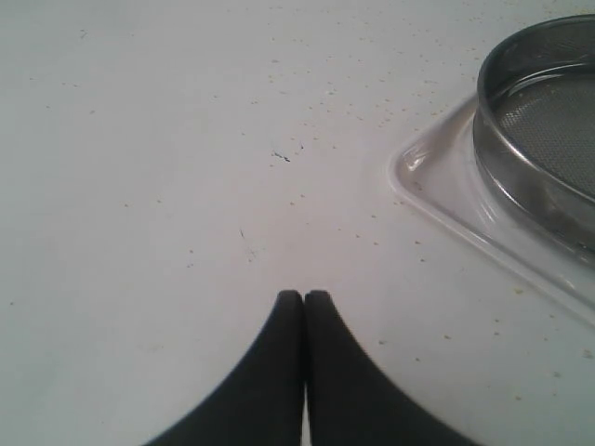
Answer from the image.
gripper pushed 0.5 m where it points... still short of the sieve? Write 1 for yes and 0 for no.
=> 0
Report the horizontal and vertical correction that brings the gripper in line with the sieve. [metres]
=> 0.163 right, 0.011 up
